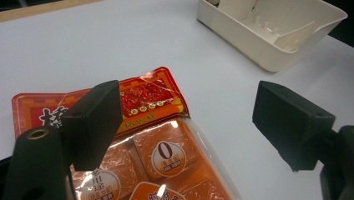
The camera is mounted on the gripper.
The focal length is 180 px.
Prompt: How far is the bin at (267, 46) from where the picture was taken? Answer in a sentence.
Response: The estimated depth of the bin at (267, 46) from the camera is 28.7 cm.

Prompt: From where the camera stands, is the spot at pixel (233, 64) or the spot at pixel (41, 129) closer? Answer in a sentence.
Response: Between the spot at pixel (233, 64) and the spot at pixel (41, 129), the one more in the foreground is the spot at pixel (41, 129).

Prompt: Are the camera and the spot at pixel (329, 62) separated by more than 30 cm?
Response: yes

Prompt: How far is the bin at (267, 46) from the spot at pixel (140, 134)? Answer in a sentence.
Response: The spot at pixel (140, 134) lies at a distance from the bin at (267, 46) of about 23.9 cm.

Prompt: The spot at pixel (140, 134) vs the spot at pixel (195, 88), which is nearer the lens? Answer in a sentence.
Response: Checking the spot at pixel (140, 134) against the spot at pixel (195, 88), the one with less depth is the spot at pixel (140, 134).

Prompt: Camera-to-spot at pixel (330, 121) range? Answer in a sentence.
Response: The camera is separated from the spot at pixel (330, 121) by 7.0 cm.

